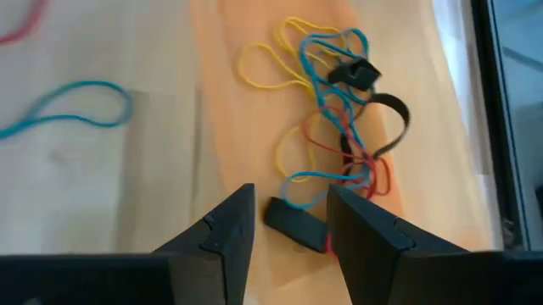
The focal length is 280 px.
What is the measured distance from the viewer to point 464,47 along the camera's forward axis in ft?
1.166

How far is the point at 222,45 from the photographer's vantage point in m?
0.212

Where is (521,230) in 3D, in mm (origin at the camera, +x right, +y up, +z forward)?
(287, -90, 314)

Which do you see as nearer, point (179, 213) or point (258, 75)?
point (179, 213)

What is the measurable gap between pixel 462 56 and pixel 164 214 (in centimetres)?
39.5

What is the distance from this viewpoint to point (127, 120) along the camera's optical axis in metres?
0.176

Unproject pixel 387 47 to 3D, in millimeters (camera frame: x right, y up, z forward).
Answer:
(124, 110, 291)

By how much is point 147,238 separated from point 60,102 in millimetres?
96

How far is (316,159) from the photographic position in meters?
0.228

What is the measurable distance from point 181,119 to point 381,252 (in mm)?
159

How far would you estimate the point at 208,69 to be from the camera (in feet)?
0.669

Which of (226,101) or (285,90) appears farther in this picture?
(285,90)

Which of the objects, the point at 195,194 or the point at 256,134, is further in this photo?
the point at 256,134

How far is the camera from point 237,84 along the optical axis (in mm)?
212

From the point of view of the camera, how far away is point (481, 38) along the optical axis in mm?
366

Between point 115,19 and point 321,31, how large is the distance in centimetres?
16.8

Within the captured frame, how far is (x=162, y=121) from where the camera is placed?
0.608 ft

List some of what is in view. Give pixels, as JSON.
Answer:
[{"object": "black band", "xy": [297, 222]}]
